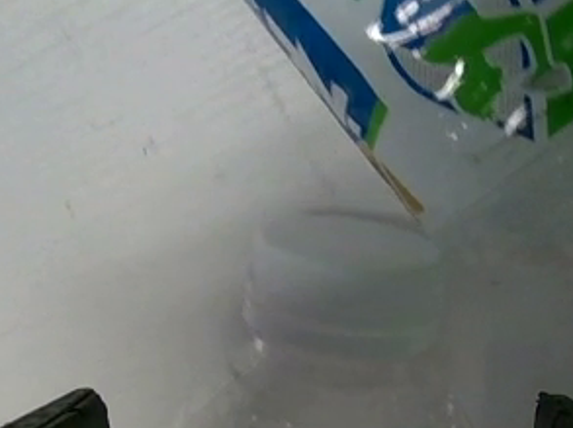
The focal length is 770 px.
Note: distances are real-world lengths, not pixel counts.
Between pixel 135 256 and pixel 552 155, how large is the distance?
127mm

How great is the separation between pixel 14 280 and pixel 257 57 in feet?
0.314

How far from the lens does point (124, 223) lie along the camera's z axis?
21.0 centimetres

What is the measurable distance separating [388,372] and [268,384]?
3.4 cm

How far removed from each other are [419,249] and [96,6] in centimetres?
9.8

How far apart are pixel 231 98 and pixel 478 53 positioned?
89 millimetres

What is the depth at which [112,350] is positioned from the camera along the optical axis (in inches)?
8.70

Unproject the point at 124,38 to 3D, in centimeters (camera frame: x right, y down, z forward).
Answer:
(-3.9, -4.2, 19.7)

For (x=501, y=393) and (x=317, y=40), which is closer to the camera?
(x=317, y=40)

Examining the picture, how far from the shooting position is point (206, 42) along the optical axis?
192 mm

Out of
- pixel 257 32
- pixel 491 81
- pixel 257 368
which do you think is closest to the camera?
pixel 491 81

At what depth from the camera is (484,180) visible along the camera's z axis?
0.120 metres

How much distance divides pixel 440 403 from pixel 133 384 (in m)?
0.088

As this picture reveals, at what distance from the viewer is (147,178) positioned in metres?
0.205

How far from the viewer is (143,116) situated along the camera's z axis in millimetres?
201

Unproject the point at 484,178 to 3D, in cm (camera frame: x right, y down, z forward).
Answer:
(3.1, -0.5, 12.0)

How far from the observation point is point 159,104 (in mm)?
199

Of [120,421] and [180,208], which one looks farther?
[120,421]

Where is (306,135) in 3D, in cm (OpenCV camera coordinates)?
(0.5, -1.9, 19.1)

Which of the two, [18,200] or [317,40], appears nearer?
[317,40]

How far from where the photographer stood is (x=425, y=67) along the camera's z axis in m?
0.117

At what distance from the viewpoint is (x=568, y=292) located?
18.3 centimetres

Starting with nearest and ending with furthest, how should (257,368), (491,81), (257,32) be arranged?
(491,81)
(257,32)
(257,368)
